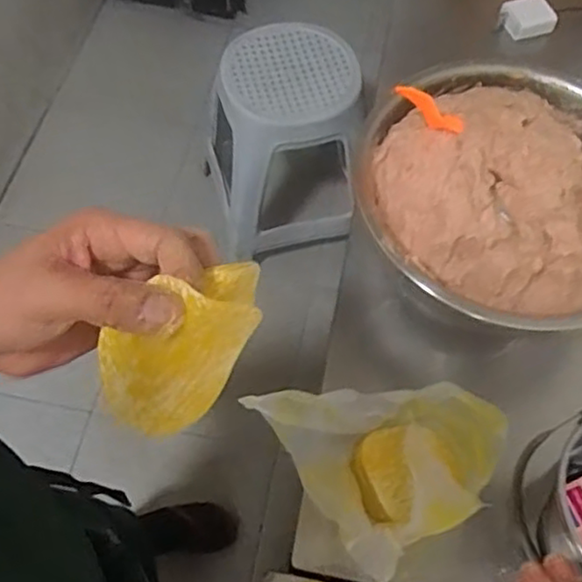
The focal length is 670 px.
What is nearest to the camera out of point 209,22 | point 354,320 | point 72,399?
point 354,320

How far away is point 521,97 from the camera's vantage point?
24.55 inches

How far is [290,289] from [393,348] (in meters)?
0.93

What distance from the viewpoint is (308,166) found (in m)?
1.84

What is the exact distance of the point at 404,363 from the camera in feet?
2.23

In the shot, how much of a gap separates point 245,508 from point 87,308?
128.1 cm

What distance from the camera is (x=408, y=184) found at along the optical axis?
62.7 cm

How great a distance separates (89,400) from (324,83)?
0.84 m

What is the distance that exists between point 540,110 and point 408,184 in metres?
0.14

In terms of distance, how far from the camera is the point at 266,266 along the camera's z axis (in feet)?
5.24

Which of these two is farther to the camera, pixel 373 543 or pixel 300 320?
pixel 300 320

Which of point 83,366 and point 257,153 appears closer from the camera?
point 257,153

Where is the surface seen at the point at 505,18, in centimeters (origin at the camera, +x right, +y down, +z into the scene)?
(27.4, -34.8, 84.0)

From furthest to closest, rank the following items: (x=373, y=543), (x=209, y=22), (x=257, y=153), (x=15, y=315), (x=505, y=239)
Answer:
(x=209, y=22) > (x=257, y=153) > (x=505, y=239) > (x=373, y=543) > (x=15, y=315)

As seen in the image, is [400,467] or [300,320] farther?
[300,320]

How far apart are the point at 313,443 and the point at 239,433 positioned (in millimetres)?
1045

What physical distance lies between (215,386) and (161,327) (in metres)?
0.06

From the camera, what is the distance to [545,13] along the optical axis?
831mm

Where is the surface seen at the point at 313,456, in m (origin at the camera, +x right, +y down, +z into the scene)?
(0.018, 0.135, 0.558)

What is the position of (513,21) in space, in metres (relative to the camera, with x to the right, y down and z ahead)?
(0.281, -0.342, 0.831)

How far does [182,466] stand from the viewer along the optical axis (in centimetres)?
141.4

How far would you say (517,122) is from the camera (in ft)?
1.96

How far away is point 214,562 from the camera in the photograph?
1.39m
